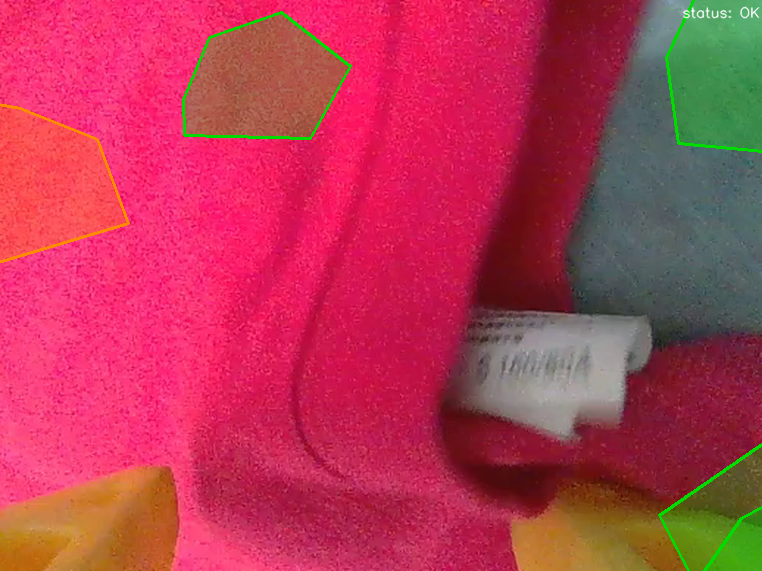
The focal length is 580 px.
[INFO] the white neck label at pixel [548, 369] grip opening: 2.0 cm.
